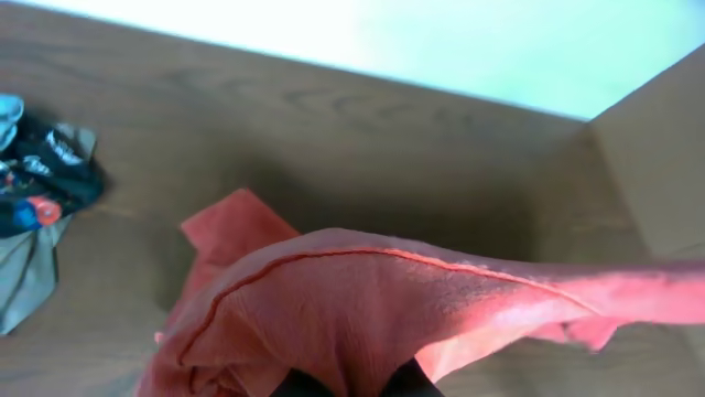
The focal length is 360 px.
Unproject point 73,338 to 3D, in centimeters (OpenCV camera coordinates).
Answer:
(-32.3, 15.9, 40.4)

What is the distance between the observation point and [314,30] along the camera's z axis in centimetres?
65.0

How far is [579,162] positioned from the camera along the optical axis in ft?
3.088

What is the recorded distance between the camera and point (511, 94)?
2.887 ft

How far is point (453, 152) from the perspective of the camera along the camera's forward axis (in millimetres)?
772

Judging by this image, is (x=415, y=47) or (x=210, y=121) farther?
(x=415, y=47)

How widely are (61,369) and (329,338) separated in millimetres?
473

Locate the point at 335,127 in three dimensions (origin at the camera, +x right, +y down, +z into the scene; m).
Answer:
(-0.038, -0.136, 0.680)

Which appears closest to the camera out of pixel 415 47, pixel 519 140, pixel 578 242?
pixel 415 47

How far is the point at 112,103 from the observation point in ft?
1.766

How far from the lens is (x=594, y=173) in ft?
3.101

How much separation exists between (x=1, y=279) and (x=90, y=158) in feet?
0.617

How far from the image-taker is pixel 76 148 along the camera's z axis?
0.463 m

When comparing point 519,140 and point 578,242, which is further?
point 519,140

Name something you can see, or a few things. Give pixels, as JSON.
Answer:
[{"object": "cloth", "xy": [364, 298]}]

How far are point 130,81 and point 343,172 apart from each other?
1.222 feet

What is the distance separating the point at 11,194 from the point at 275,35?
459 millimetres

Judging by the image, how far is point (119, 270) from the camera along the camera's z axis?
44.9cm
